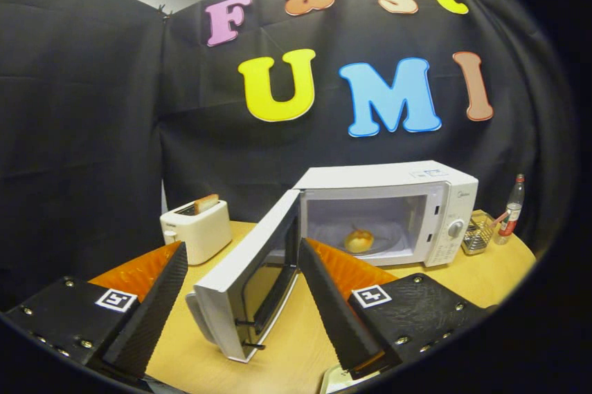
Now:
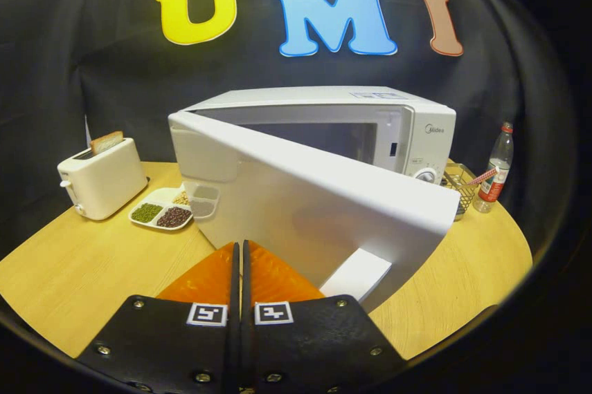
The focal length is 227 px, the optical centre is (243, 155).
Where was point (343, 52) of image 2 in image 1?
[399, 131]
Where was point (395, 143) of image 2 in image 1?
[437, 206]
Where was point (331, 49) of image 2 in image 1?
[389, 129]
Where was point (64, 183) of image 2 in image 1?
[167, 233]
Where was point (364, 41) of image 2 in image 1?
[415, 119]
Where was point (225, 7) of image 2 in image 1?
[304, 89]
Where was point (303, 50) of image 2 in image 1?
[367, 131]
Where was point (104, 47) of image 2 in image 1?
[187, 110]
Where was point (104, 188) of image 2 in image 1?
[204, 240]
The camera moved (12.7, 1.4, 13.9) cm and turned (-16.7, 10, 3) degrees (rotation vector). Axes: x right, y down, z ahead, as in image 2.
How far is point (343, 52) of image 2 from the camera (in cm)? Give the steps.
Match in image 1: (399, 131)
Lens distortion: too large to triangulate
Estimated depth ≈ 53.2 cm
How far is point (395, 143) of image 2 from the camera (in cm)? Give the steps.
Match in image 1: (437, 206)
Lens distortion: too large to triangulate
Estimated depth ≈ 25.3 cm
